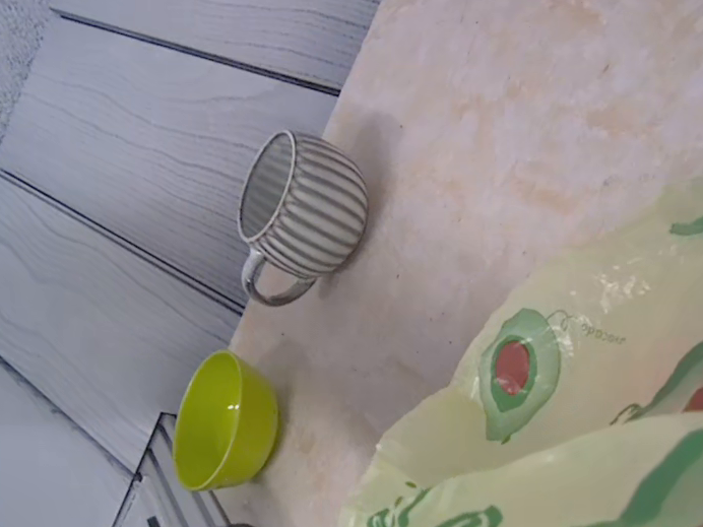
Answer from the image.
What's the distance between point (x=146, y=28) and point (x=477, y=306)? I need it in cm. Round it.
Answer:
44
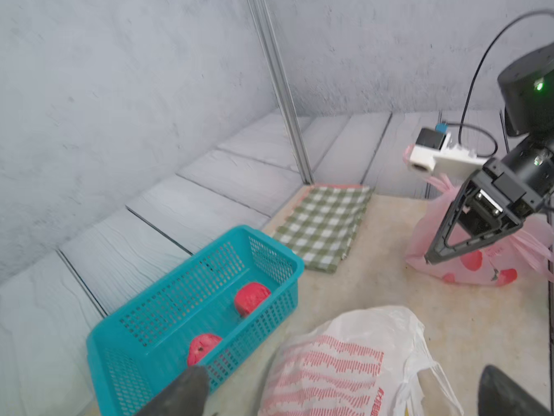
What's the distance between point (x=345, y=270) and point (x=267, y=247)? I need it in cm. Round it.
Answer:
17
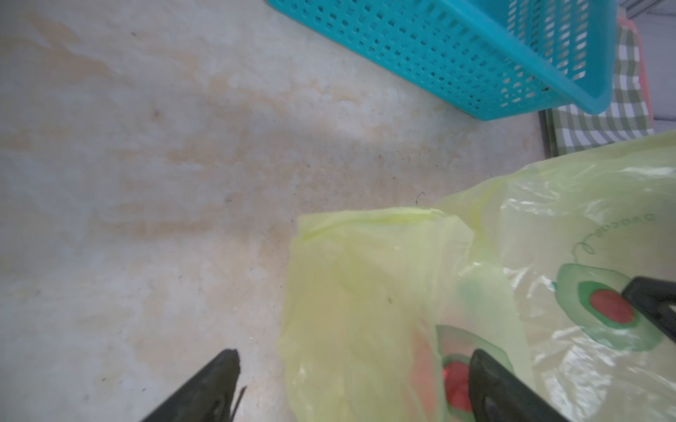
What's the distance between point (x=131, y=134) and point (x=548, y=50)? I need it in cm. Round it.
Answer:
40
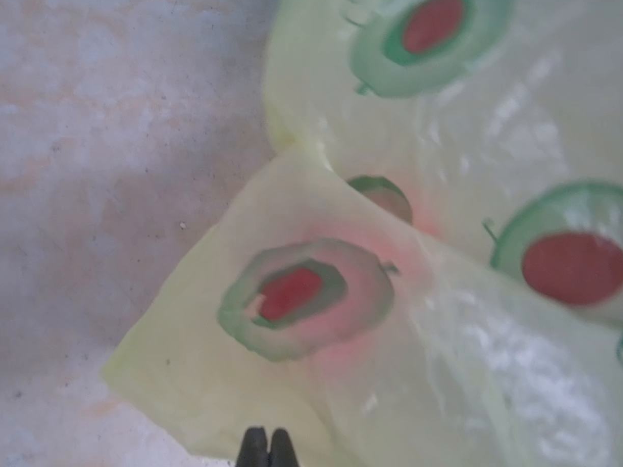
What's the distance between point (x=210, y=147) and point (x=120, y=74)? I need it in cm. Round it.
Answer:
7
